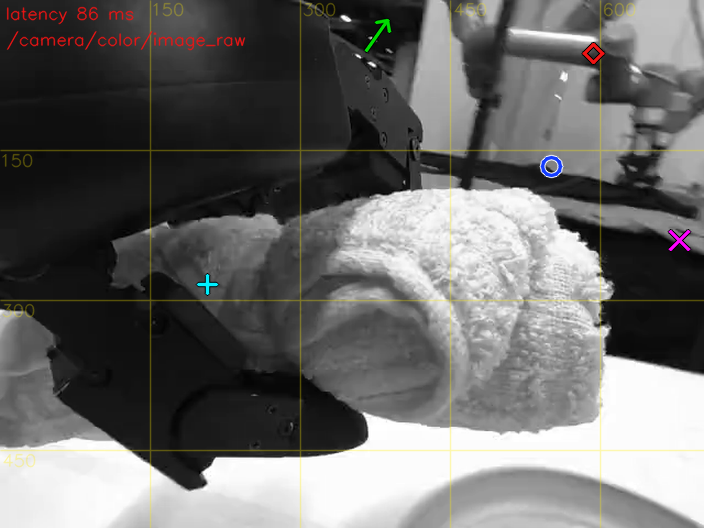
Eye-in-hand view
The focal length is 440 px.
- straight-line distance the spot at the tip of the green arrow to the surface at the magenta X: 214 centimetres
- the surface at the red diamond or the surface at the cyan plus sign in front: the surface at the cyan plus sign
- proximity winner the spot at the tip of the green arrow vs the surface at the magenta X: the surface at the magenta X
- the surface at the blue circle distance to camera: 181 centimetres
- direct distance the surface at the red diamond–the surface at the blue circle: 87 centimetres
